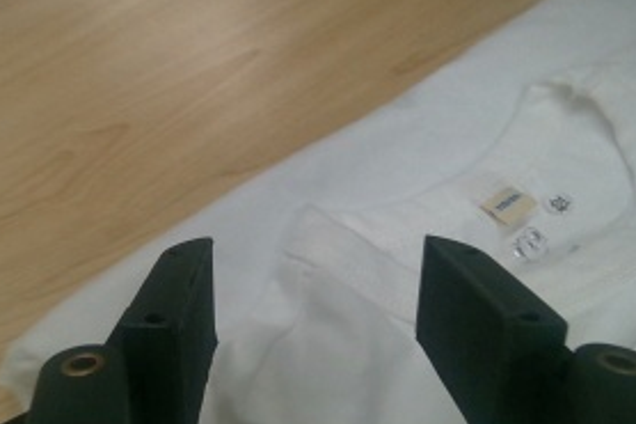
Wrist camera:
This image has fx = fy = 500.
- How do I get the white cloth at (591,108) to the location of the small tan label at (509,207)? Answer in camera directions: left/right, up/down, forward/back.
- 45 mm left / 42 mm down / 23 mm back.
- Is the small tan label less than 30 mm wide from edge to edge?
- Yes.
